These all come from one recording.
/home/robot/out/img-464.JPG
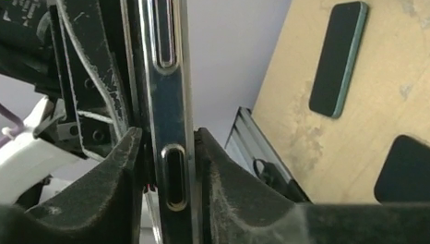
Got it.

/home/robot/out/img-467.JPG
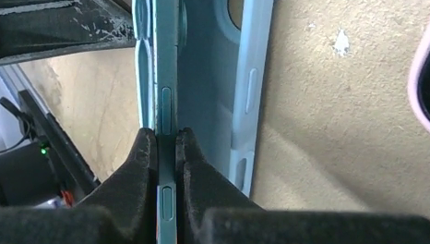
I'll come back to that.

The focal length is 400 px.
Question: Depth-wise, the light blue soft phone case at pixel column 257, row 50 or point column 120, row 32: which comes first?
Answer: The light blue soft phone case at pixel column 257, row 50.

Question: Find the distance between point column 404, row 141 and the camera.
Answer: 12 cm, roughly.

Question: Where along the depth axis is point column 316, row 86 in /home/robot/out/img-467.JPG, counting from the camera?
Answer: 13 cm.

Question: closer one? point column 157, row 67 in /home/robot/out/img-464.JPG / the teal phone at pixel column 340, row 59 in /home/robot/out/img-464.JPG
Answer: Point column 157, row 67 in /home/robot/out/img-464.JPG is nearer.

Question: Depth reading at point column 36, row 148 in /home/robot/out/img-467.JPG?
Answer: Around 39 cm.

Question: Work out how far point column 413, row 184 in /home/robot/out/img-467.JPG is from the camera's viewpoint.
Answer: Close to 12 cm.

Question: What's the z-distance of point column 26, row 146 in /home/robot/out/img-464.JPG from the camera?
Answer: I'd say 37 cm.

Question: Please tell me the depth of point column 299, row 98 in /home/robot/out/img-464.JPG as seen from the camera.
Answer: 61 cm.

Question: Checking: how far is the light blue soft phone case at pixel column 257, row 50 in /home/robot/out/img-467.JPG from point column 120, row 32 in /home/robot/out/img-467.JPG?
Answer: Close to 8 cm.

